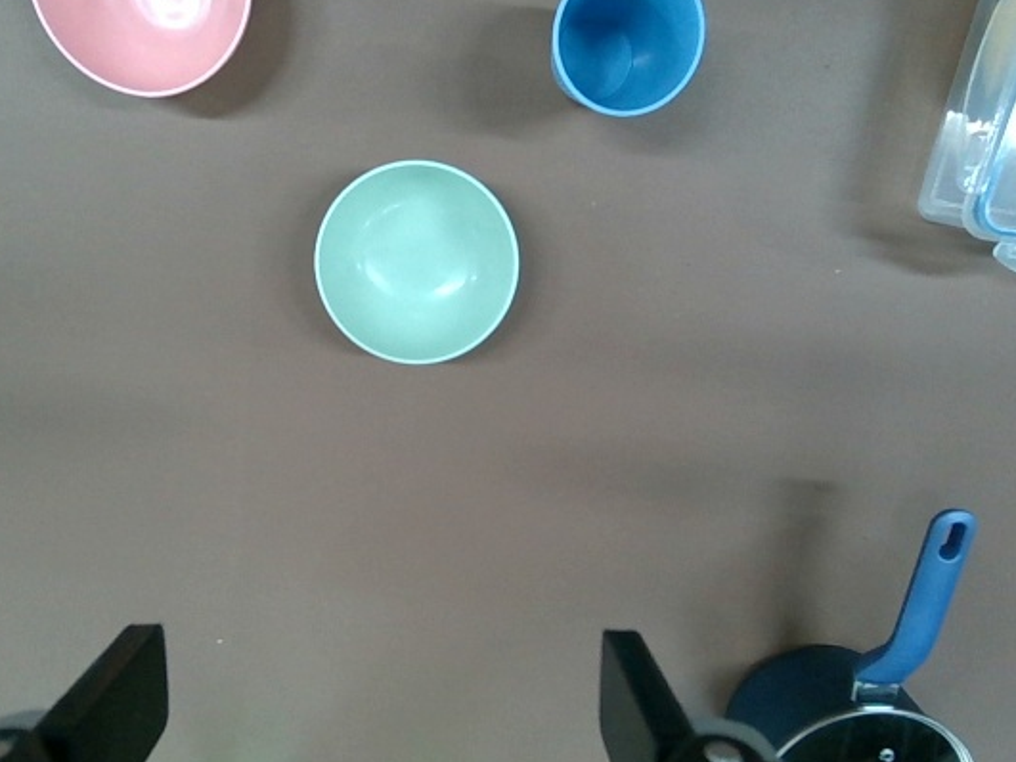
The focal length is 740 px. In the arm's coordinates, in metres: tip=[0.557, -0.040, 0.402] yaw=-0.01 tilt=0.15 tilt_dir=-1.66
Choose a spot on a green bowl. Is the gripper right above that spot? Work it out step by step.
Green bowl: at (416, 244)
Spot straight below the gripper: (424, 319)
Gap right in the picture: about -0.006 m
Gap up in the picture: about 0.053 m
Picture right, in the arm's axes = (cos(yaw), sin(yaw)) = (cos(-0.01), sin(-0.01)) = (1.000, -0.010)
Picture up, in the arm's axes = (-sin(yaw), cos(yaw)) = (0.010, 1.000)
Move = gap right * picture right + gap up * picture up = -0.006 * (1.000, -0.010) + 0.053 * (0.010, 1.000) = (-0.005, 0.053) m
New position = tip + move = (0.557, -0.040) + (-0.005, 0.053) = (0.552, 0.013) m
Distance to move = sqrt((-0.005)^2 + 0.053^2) = 0.053 m
Lined up (within 0.02 m)? 0.053 >= 0.02, so no
